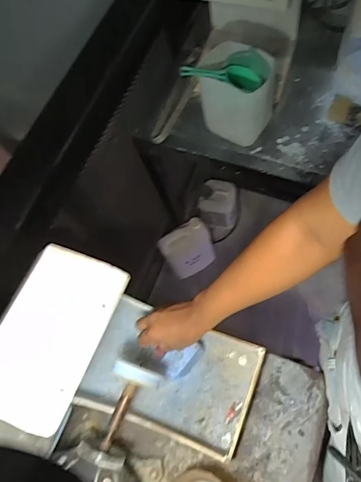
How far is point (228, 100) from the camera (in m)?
0.81
